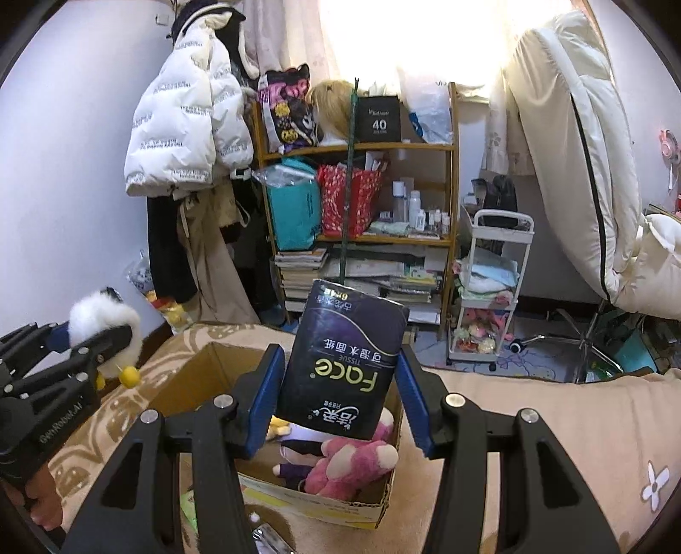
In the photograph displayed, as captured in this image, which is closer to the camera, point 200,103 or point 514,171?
point 200,103

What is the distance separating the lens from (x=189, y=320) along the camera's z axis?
1.02 m

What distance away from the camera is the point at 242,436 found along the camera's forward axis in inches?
2.38

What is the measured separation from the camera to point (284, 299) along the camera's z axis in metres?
1.11

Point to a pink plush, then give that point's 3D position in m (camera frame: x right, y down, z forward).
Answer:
(349, 460), at (0.009, 0.143, 0.177)

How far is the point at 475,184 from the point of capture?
0.73 metres

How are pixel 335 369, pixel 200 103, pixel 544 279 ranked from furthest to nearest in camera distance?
pixel 544 279
pixel 200 103
pixel 335 369

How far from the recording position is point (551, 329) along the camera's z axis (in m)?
0.91

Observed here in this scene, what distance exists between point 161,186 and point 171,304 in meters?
0.54

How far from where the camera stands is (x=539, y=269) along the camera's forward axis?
39.26 inches

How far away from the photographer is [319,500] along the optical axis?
0.444 ft

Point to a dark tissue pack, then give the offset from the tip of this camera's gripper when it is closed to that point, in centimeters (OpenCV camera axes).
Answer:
(345, 362), offset (0.2, -0.4, -2.5)

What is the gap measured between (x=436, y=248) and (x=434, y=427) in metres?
0.94

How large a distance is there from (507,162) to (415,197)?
16.01 inches

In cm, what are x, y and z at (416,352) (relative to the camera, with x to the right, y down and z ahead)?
(30.9, 27.3, 98.4)

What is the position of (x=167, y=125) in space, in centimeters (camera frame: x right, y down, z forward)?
(-48.9, -44.9, 53.1)

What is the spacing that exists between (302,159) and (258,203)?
0.35 meters

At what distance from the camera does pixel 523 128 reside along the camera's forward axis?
657mm

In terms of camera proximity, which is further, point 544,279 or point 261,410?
point 544,279
